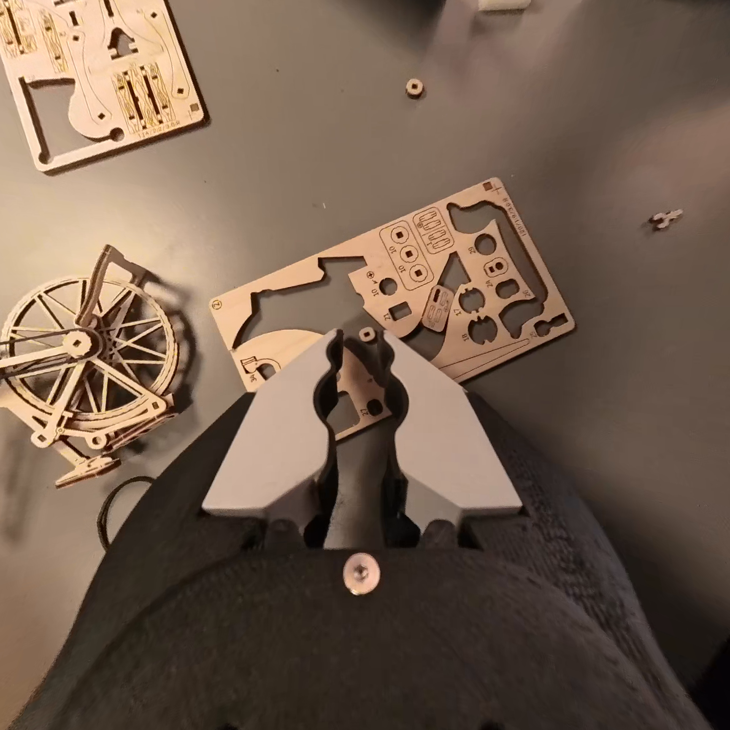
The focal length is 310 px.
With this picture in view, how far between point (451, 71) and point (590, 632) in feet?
0.783

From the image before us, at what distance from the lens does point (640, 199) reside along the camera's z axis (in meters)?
0.166

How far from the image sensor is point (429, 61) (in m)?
0.171

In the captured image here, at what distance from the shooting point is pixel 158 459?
0.495 ft

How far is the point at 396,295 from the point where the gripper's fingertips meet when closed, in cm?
2.6

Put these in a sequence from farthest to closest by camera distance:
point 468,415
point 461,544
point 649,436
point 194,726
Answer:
point 649,436 > point 468,415 > point 461,544 > point 194,726

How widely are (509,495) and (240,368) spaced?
131mm

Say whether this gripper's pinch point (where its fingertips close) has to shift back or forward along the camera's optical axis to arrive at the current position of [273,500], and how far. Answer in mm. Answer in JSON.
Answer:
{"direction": "back", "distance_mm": 87}

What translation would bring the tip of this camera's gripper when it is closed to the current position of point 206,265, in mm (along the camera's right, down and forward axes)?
(-83, -36, 7)

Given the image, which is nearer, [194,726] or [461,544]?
[194,726]

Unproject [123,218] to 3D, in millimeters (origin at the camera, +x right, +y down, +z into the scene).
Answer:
(-127, -77, 161)

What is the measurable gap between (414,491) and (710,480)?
0.612ft

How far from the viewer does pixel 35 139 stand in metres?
0.160

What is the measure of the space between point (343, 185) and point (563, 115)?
128 millimetres

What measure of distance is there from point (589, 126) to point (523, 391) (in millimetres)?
152

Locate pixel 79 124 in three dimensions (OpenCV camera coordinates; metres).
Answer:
(-0.150, -0.126, 0.161)

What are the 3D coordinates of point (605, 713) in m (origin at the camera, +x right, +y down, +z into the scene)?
(0.030, 0.043, 0.038)

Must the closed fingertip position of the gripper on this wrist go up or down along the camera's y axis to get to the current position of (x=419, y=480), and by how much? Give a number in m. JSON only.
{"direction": "down", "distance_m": 0.041}

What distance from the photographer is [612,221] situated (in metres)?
0.165

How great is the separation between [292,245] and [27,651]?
23.0 centimetres

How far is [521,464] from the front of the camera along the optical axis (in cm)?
7.3

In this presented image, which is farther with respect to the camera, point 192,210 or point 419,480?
point 192,210

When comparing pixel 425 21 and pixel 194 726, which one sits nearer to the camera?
pixel 194 726

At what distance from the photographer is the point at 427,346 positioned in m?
0.156

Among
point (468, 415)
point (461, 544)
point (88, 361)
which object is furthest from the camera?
point (88, 361)

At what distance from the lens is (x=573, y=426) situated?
0.512ft

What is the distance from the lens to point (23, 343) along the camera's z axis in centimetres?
14.6
